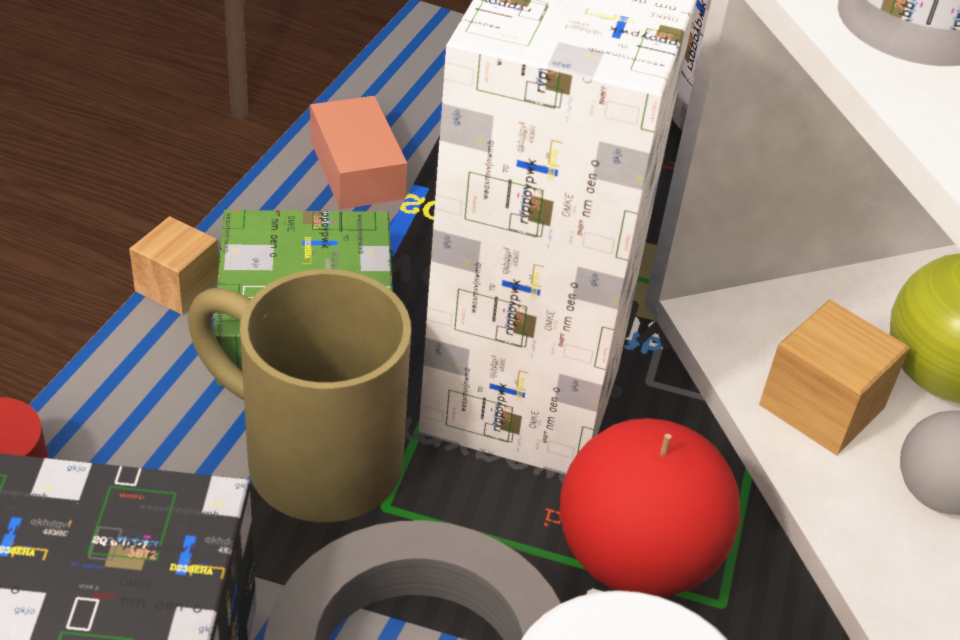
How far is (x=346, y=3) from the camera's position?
247.8cm

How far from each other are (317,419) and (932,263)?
0.28 metres

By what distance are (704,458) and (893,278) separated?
212mm

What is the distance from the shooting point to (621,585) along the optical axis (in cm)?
52.6

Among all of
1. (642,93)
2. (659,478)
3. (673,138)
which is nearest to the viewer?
(642,93)

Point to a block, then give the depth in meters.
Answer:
(358, 152), 0.707 meters

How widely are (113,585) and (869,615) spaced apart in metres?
0.29

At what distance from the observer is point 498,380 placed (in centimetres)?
56.6

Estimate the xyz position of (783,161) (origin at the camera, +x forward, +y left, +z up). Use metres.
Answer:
(0.621, -0.136, 0.071)

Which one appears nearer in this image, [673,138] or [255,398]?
[255,398]

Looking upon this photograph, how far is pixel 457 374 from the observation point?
1.874ft

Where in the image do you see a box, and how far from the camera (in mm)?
(543, 215), 502 mm

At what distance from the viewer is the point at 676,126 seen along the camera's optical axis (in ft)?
2.57

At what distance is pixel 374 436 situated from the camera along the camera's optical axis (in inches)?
21.27

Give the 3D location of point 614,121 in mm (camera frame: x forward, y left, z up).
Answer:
(466, -45, 67)

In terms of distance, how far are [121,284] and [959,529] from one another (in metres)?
1.52

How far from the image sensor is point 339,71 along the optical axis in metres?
2.33

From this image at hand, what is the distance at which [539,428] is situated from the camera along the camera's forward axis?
579 millimetres

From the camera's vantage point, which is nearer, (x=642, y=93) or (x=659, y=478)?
(x=642, y=93)
